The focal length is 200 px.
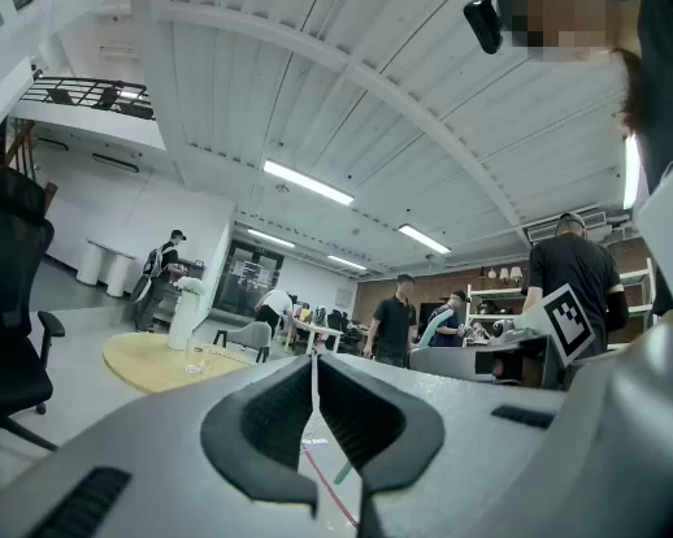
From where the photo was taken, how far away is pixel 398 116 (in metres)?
1.638

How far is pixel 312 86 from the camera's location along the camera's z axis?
142.4cm

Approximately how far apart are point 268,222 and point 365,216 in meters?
2.516

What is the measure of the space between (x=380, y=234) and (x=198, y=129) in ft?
12.659

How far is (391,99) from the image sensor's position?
1319mm

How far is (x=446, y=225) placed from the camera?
339.5cm

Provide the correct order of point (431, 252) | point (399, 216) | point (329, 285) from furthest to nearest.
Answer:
1. point (329, 285)
2. point (431, 252)
3. point (399, 216)

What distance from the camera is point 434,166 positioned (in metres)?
2.185

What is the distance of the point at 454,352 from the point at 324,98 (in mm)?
2249

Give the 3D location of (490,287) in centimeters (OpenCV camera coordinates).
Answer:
(297.4, 38.6, 335.9)

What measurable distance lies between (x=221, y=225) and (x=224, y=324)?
268.9 centimetres

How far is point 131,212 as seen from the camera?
253.4 cm

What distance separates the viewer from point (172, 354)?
1.817 ft

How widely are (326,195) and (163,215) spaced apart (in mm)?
3297

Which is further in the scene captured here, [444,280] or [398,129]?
[444,280]

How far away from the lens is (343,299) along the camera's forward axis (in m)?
5.562

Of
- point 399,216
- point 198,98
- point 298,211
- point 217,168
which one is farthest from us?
point 298,211

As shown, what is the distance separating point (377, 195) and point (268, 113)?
6.452 ft

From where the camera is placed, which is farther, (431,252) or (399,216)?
(431,252)

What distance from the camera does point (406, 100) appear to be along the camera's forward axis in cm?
135.2

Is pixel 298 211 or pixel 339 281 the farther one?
pixel 339 281

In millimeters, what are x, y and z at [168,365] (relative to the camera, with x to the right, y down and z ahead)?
(-526, 323, 460)

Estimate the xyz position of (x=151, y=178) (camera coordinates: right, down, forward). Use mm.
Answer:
(-3802, -1873, 2770)
